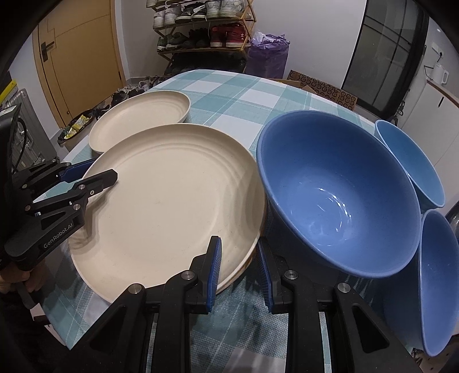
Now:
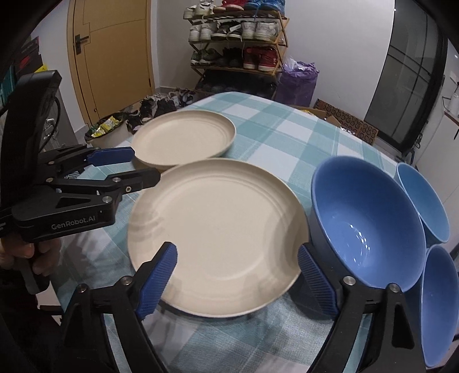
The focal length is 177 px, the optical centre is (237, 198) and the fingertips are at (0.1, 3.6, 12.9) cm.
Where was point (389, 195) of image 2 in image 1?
[366, 151]
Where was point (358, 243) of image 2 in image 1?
[336, 209]
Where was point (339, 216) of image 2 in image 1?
[308, 181]
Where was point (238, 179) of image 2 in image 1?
[187, 144]
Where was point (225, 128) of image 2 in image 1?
[181, 104]
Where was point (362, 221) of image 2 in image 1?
[339, 185]
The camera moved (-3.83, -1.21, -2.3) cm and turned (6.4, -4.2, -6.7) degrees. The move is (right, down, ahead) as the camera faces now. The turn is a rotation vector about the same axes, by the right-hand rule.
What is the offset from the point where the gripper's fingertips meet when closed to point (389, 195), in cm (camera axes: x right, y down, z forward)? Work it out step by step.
In image 1: (366, 151)
Lens distortion: too large to triangulate
Depth by eye: about 17.3 cm
Right of the camera: about 20.5 cm
Down from the camera: about -0.4 cm
Offset = (right, down, depth) - fingertips = (20.5, -0.4, 17.3) - (0.1, 3.6, 12.9) = (20.4, -4.0, 4.4) cm
Between the fingers? no
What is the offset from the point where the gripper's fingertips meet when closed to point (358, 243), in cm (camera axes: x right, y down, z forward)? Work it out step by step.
In image 1: (336, 209)
Lens distortion: too large to triangulate
Depth by eye: about 18.9 cm
Right of the camera: about 15.9 cm
Down from the camera: about 5.9 cm
Offset = (right, down, depth) - fingertips = (15.9, 5.9, 18.9) - (0.1, 3.6, 12.9) = (15.8, 2.3, 6.0) cm
Between the fingers? no
